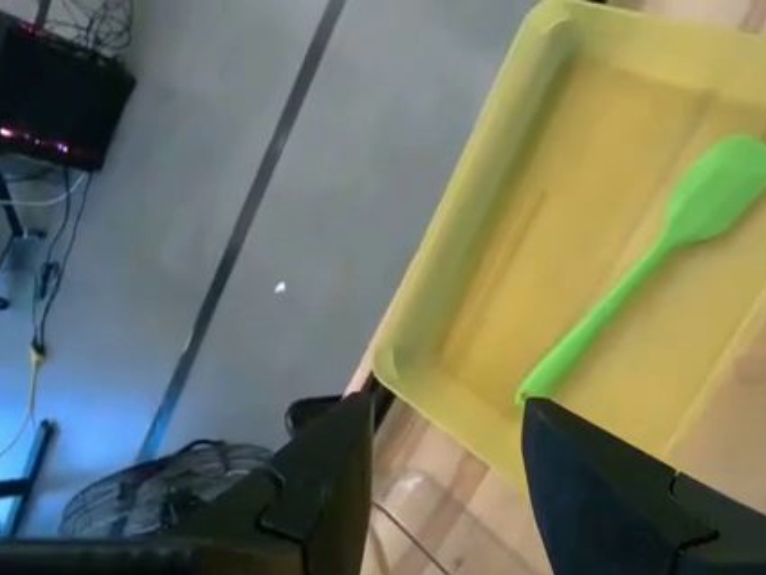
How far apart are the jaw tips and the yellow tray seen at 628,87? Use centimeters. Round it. Close to 34 cm.
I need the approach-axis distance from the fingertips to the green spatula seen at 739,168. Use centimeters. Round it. 23 cm or so.
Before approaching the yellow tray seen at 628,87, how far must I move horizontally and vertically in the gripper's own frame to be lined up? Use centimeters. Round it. It's 14 cm to the right and 7 cm up.
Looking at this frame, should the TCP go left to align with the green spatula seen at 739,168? no
